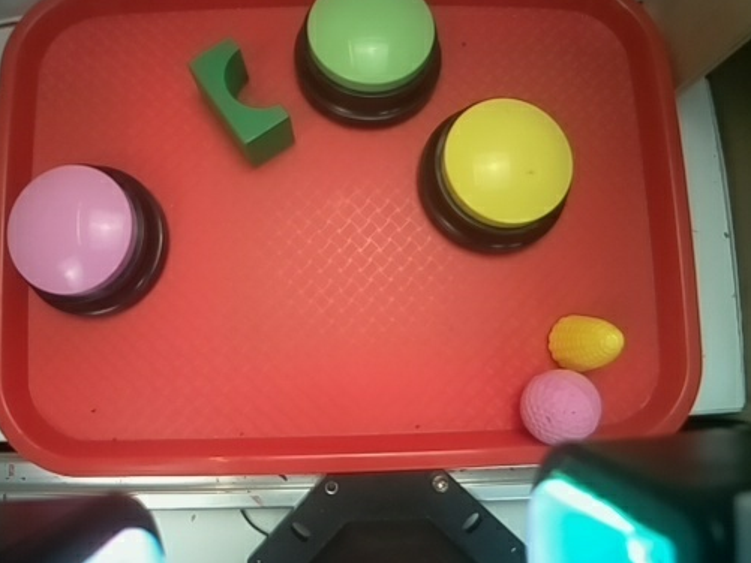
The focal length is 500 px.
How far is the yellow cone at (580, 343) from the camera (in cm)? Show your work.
Physical size ≈ 3.9 cm
Edge pixels: (549, 335), (620, 353)
Apparent size = √((620 − 549)² + (353 − 335)²) = 73 px
Distance = focal length × physical size ÷ apparent size = 500 × 3.9 ÷ 73 = 26.7 cm
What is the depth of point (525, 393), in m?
0.263
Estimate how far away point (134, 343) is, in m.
0.284
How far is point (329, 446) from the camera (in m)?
0.274
